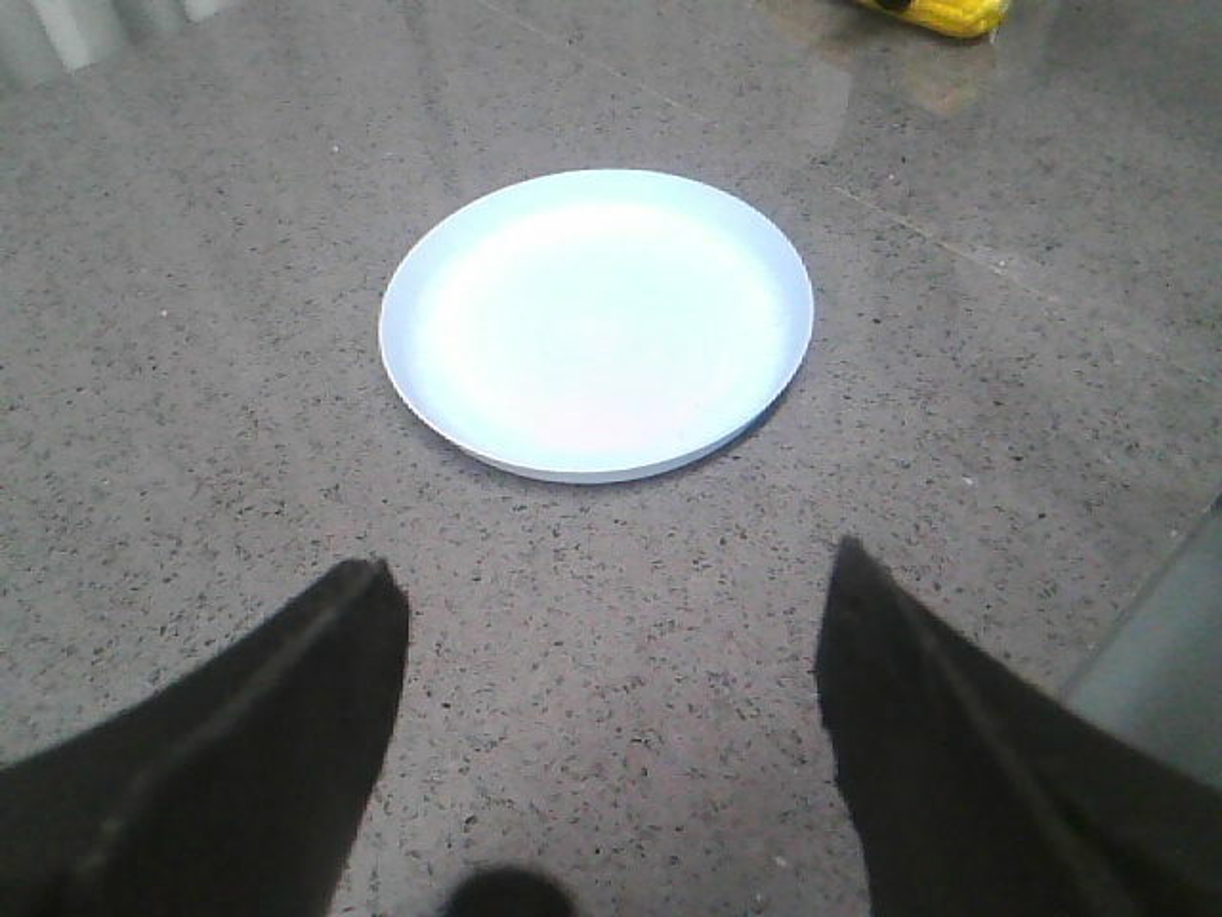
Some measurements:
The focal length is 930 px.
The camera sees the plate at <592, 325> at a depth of 41.0 centimetres.
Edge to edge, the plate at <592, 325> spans 18.0 centimetres.
